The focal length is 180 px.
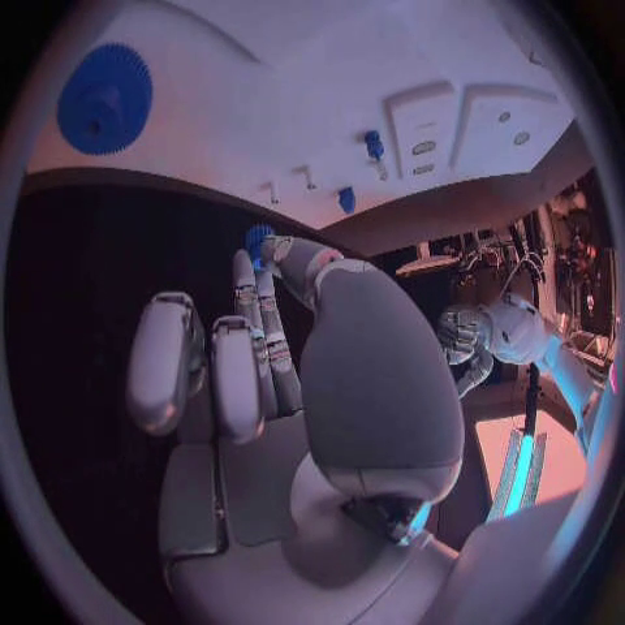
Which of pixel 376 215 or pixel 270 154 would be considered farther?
pixel 376 215

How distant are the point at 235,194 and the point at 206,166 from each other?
0.049 metres

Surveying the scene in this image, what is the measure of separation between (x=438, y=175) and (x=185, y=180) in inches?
10.68

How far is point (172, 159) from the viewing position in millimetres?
90

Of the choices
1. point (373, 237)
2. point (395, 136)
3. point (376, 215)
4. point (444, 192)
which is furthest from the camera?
point (373, 237)

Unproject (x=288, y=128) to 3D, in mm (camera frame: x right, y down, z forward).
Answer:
(-15, -107, 100)

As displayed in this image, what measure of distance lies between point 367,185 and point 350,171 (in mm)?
41

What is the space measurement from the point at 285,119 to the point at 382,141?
0.285 ft

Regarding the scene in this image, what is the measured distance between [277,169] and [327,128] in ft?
0.186

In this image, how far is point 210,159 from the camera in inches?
4.17

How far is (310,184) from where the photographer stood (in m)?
0.149

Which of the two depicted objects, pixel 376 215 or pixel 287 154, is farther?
pixel 376 215

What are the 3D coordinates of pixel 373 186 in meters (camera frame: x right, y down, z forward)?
(0.082, -0.128, 0.192)

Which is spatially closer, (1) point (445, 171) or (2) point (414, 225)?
(1) point (445, 171)

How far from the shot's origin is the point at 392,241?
0.462m

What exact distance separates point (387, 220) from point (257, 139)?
0.286m

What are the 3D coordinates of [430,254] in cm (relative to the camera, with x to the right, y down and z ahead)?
(100.5, -38.4, 121.6)

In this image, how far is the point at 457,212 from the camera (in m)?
0.267

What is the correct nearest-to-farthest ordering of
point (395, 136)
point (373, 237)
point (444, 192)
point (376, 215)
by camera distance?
point (395, 136)
point (444, 192)
point (376, 215)
point (373, 237)

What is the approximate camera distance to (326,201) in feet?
0.702

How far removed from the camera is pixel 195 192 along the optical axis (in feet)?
0.445

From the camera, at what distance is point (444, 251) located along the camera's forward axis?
1141 millimetres

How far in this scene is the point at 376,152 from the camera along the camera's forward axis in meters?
0.114
